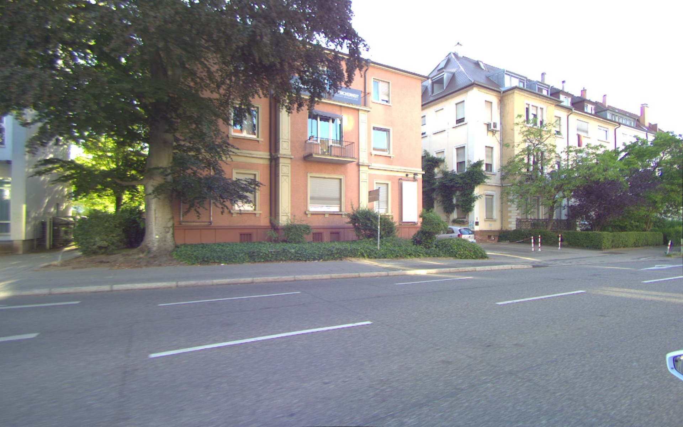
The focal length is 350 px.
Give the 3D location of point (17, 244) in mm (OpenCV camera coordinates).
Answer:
(-14318, 1208, 15346)

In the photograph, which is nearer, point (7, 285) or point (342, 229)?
point (7, 285)

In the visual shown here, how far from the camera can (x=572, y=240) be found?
76.9 ft

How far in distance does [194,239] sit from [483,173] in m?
20.6

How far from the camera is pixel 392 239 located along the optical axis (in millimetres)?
16579

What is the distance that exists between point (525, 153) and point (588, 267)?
15.3m

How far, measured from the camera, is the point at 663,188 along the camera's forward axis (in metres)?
25.6

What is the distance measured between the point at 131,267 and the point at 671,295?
45.1ft

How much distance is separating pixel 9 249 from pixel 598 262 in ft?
79.5

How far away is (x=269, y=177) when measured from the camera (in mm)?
18815

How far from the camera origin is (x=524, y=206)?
77.7 feet

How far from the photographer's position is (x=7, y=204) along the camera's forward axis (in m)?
17.0

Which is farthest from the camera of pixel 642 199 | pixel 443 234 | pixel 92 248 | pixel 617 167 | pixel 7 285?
pixel 617 167

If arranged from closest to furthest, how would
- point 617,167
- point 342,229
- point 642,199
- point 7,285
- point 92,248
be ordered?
point 7,285
point 92,248
point 342,229
point 642,199
point 617,167

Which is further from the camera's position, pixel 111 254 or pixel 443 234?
pixel 443 234

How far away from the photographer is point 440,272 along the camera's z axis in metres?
11.3

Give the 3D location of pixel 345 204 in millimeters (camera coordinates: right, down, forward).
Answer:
(97, -688, 20576)

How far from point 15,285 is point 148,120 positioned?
632 centimetres

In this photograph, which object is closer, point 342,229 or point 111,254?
point 111,254

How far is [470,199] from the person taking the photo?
27.2 m

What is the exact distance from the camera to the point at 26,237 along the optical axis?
1629cm

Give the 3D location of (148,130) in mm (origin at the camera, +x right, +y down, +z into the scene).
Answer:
(-7171, -3029, 12834)

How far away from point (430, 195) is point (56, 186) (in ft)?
89.1
